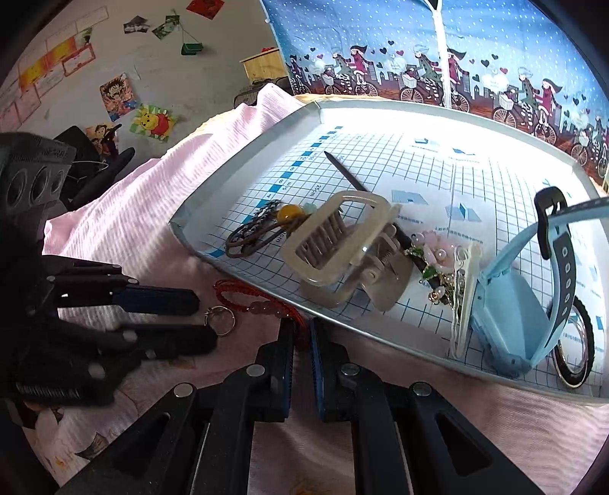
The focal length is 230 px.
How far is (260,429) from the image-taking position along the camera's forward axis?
0.270 ft

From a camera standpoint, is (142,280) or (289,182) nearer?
(142,280)

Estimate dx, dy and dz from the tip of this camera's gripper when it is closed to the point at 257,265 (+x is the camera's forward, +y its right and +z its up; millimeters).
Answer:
(20, -29, 36)

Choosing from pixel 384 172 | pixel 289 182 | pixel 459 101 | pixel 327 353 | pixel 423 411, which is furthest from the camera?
pixel 459 101

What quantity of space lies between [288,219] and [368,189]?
72 millimetres

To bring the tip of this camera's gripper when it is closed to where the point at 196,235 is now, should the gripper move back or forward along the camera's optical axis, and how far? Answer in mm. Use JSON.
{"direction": "forward", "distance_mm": 45}

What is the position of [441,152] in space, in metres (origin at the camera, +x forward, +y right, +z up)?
(0.175, 0.134, 0.108)

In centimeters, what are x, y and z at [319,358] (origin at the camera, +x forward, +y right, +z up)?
(8.6, 0.7, -3.6)

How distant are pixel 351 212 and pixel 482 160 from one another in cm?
15.5

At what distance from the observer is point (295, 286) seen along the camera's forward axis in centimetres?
13.2

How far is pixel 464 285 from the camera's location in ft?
0.299

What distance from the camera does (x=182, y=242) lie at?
14.2 centimetres

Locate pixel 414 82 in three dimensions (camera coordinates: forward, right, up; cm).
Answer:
(57.6, 41.0, 65.9)

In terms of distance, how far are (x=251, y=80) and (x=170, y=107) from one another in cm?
80.1

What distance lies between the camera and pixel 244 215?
187 millimetres

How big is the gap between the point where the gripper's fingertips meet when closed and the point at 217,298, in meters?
0.057

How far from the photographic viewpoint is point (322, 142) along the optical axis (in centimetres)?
22.6

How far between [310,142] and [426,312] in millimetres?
213

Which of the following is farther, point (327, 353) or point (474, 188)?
point (474, 188)

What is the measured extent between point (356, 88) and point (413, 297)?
3.246ft

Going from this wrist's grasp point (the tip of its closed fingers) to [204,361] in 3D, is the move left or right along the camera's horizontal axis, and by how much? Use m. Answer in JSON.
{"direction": "left", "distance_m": 0.054}

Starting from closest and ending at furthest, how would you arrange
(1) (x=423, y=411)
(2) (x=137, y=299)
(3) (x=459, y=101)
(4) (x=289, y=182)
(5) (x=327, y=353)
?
(1) (x=423, y=411)
(5) (x=327, y=353)
(2) (x=137, y=299)
(4) (x=289, y=182)
(3) (x=459, y=101)

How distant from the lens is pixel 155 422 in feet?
0.159

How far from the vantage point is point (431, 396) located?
6.1cm

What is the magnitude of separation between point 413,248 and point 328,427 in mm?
97

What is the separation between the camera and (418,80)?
0.558 m
